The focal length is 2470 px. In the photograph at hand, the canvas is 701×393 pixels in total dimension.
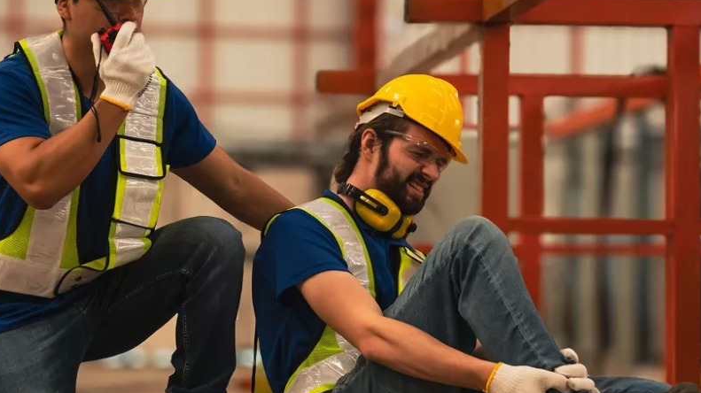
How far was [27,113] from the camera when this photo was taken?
5914mm

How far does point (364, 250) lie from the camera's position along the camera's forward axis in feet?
19.0

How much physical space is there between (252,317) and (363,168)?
43.8 feet

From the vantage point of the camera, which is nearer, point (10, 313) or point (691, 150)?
point (10, 313)

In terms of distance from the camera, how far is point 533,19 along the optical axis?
320 inches

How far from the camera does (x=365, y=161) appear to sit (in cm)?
605

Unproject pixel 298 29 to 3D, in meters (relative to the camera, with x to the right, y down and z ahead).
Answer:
(-0.57, -1.83, 27.12)

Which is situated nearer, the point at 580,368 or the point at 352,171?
the point at 580,368

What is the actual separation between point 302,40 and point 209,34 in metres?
1.02

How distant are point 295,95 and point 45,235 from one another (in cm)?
2107

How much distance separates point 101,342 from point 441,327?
160cm

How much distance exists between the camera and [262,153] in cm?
2420

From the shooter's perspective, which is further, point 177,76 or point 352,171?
point 177,76

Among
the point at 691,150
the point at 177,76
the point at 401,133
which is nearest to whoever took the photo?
the point at 401,133

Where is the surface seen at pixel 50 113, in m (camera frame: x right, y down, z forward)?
(-0.74, -0.20, 6.05)

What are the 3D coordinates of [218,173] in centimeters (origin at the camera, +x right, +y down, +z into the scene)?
(-36, -6, 671)

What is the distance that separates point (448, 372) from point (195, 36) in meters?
22.0

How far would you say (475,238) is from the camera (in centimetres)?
513

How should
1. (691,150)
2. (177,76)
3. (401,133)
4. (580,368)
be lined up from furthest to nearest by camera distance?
(177,76)
(691,150)
(401,133)
(580,368)

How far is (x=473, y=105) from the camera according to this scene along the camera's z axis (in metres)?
10.1

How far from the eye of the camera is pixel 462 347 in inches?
213

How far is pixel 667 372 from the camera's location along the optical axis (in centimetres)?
811

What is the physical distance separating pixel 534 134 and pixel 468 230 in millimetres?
5093
